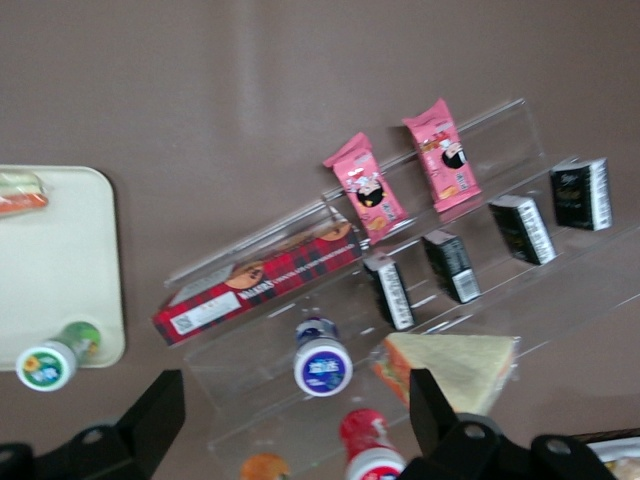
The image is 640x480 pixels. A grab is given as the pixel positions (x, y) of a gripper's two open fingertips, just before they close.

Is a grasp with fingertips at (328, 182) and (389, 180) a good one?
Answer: Yes

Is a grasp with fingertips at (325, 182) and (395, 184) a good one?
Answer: Yes

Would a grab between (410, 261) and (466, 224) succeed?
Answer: Yes

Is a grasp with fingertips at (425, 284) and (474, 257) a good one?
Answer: Yes

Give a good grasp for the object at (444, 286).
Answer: [[422, 278], [473, 252]]

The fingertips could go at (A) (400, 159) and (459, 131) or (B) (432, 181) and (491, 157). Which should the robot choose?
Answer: A

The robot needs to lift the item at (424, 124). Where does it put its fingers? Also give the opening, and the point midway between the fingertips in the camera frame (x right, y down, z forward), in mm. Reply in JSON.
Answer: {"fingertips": [[406, 173], [464, 145]], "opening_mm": 82, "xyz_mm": [140, -102, 485]}

